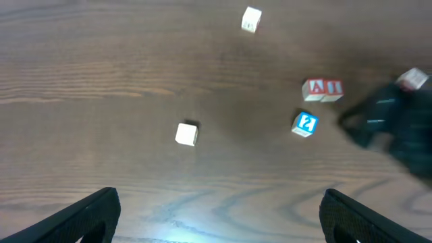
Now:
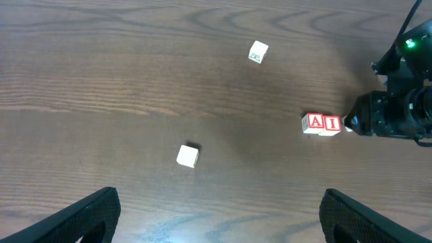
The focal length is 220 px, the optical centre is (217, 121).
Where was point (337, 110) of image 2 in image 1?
[338, 73]
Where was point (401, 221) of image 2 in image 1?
[410, 181]
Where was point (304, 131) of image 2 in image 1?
[305, 98]
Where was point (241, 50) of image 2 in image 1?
[233, 20]
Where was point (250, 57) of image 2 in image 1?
[243, 26]
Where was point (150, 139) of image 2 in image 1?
[146, 121]
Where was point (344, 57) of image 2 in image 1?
[343, 18]
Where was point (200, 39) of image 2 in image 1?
[189, 12]
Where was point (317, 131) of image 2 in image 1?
[319, 97]
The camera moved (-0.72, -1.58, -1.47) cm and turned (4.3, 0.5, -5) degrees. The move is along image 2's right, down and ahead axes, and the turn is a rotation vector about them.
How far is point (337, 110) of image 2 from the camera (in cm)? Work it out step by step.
Same point in image 1: (338, 73)
Lens distortion: small
With the camera's turn undone = (338, 73) rotated by (-4.3, -0.5, 5) degrees = (337, 101)
Shift in y = 101 − 110 = -9 px, too small to triangulate
Depth by eye ≈ 44.7 cm
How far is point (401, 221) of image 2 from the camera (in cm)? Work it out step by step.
Same point in image 1: (410, 181)
Lens distortion: small
With the camera's turn undone = (410, 181) rotated by (-4.3, -0.5, 5) degrees = (405, 216)
Shift in y = 216 − 221 = -5 px, too small to triangulate
Depth by eye ≈ 37.8 cm
